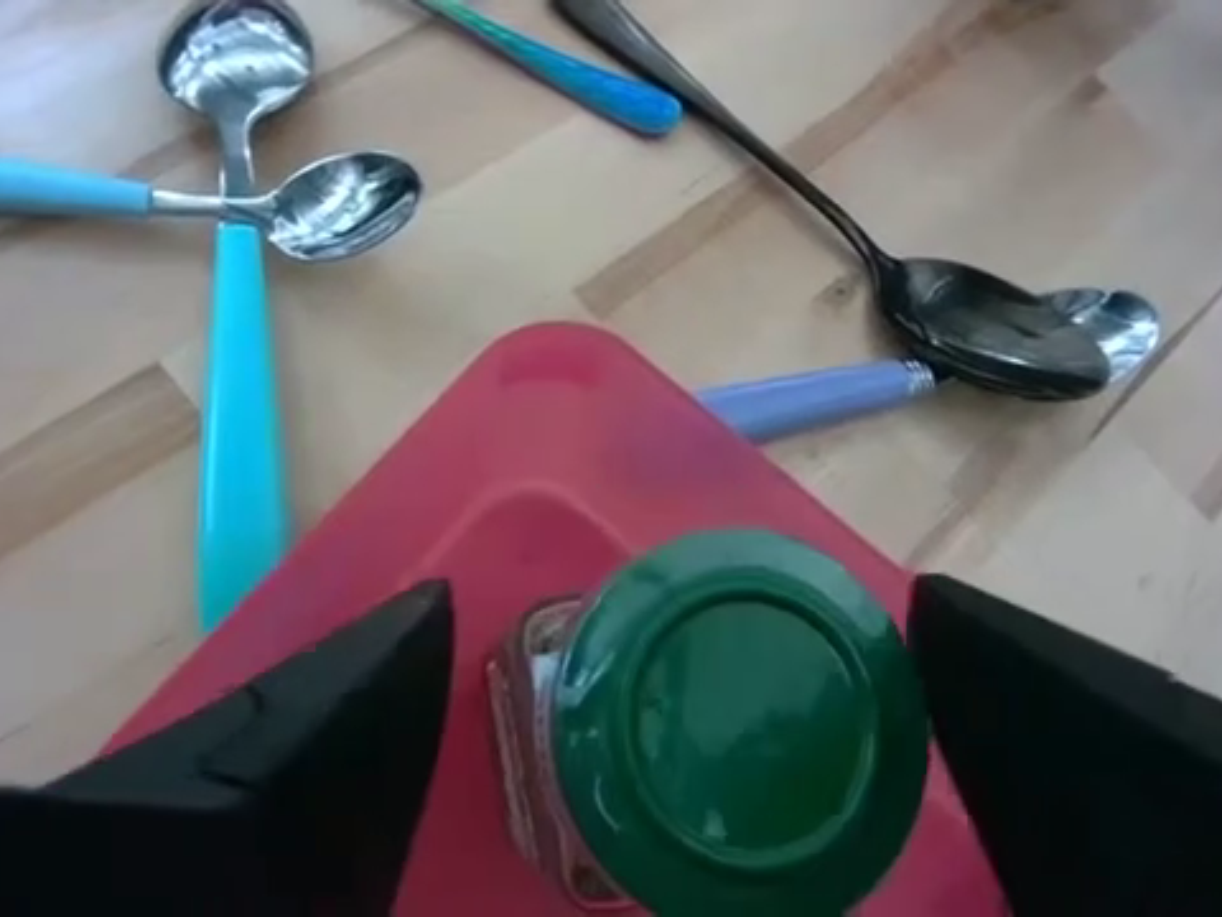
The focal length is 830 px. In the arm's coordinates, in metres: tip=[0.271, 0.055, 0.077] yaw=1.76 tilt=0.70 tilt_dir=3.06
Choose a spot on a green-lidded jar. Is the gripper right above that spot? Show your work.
Green-lidded jar: pixel (716, 722)
Going straight down, the gripper lands at: (684, 610)
Gap right in the picture ≈ -0.003 m
Gap up in the picture ≈ -0.015 m
Picture right, in the arm's axes = (cos(yaw), sin(yaw)) = (cos(1.76), sin(1.76)) = (-0.188, 0.982)
Picture up, in the arm's axes = (-sin(yaw), cos(yaw)) = (-0.982, -0.188)
Move = gap right × picture right + gap up × picture up = -0.003 × (-0.188, 0.982) + (-0.015) × (-0.982, -0.188) = (0.015, 0.000) m
Target = tip + move = (0.271, 0.055) + (0.015, 0.000) = (0.286, 0.055) m
Length of the move = √(0.015² + 0.000²) = 0.015 m
Lined up (within 0.02 m)? 0.015 < 0.02, so yes
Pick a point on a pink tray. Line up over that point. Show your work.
Pink tray: pixel (446, 551)
Going straight down, the gripper lands at: (684, 610)
Gap right in the picture ≈ -0.030 m
Gap up in the picture ≈ 0.026 m
Picture right, in the arm's axes = (cos(yaw), sin(yaw)) = (cos(1.76), sin(1.76)) = (-0.188, 0.982)
Picture up, in the arm's axes = (-sin(yaw), cos(yaw)) = (-0.982, -0.188)
Move = gap right × picture right + gap up × picture up = -0.030 × (-0.188, 0.982) + 0.026 × (-0.982, -0.188) = (-0.020, -0.034) m
Target = tip + move = (0.271, 0.055) + (-0.020, -0.034) = (0.251, 0.021) m
Length of the move = √((-0.020)² + (-0.034)²) = 0.039 m
Lined up before moving (within 0.02 m)? 0.039 ≥ 0.02, so no
